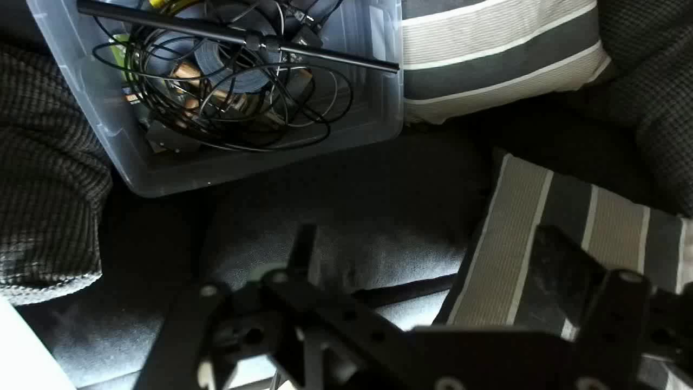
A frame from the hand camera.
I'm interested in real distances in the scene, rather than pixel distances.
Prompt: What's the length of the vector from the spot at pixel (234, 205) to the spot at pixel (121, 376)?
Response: About 33.4 centimeters

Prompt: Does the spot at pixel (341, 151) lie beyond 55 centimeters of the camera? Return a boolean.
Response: True

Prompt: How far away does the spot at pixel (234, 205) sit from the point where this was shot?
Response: About 74.5 centimeters

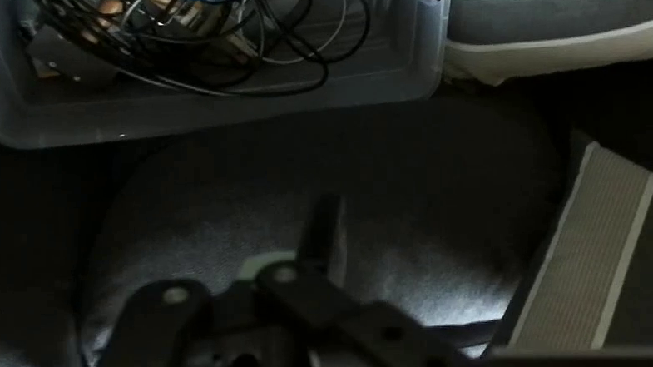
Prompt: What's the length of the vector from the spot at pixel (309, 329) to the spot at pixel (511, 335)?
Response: About 61.6 centimeters

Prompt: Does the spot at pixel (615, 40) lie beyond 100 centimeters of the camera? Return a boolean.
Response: False

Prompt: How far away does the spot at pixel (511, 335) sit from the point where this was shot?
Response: About 66.1 centimeters

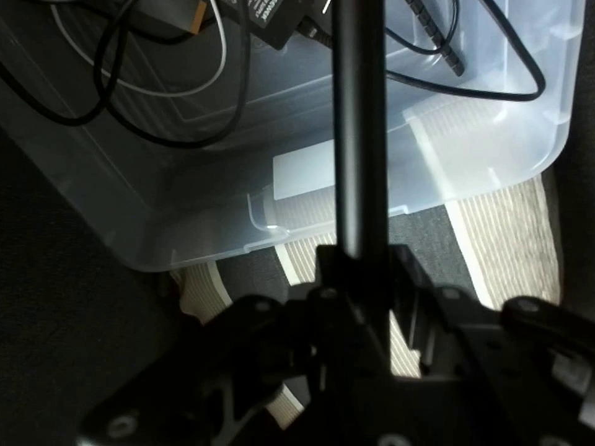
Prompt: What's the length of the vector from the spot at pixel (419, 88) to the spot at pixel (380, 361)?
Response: About 38.1 centimeters

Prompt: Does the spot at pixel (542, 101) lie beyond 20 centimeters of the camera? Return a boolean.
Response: True

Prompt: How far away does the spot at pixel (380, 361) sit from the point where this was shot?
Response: About 9.2 centimeters

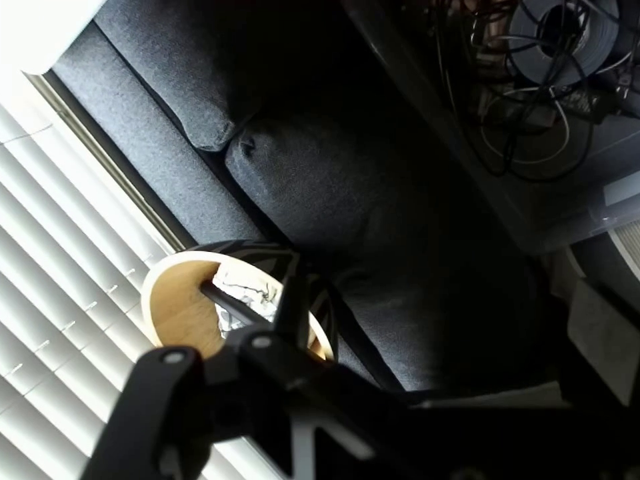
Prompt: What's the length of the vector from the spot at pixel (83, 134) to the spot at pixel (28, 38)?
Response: About 14.3 centimeters

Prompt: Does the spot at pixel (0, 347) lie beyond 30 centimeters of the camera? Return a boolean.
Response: True

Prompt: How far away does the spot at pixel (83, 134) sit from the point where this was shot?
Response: About 75.2 centimeters

